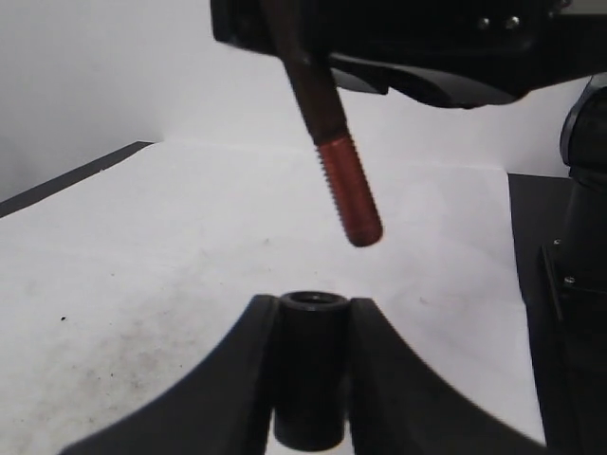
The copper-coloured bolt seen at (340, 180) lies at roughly 0.111m from the camera.
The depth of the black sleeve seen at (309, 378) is 0.104m.
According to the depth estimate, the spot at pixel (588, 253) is 0.394m from the camera.
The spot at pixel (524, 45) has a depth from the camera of 0.121m.
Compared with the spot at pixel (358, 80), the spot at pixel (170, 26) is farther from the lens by 0.626m.
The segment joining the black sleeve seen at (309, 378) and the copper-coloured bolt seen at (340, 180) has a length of 0.046m.
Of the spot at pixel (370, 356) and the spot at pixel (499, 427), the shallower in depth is the spot at pixel (499, 427).
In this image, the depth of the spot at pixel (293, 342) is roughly 0.105m.
